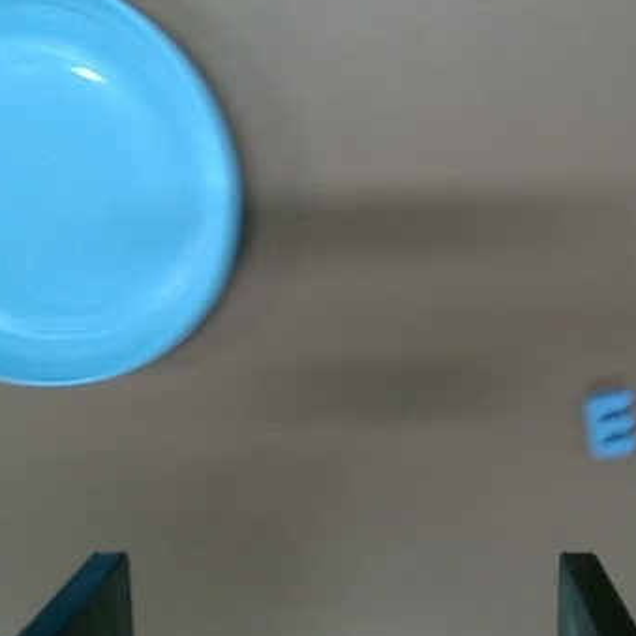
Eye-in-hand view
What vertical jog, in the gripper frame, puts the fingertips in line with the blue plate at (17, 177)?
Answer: Up 0.102m.
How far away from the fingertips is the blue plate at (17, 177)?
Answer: About 0.281m.
